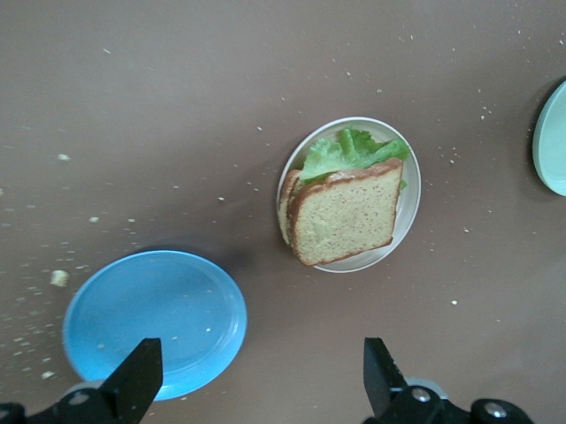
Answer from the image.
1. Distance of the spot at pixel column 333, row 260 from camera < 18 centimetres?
No
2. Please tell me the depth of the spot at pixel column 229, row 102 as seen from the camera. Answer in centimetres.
Roughly 37.4 centimetres from the viewpoint.
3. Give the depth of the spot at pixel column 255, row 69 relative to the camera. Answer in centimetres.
About 37.3 centimetres.
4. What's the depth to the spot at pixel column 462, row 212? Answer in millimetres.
Roughly 516 millimetres from the viewpoint.
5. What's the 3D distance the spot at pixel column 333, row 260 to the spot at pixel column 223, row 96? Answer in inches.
Looks like 8.9 inches.
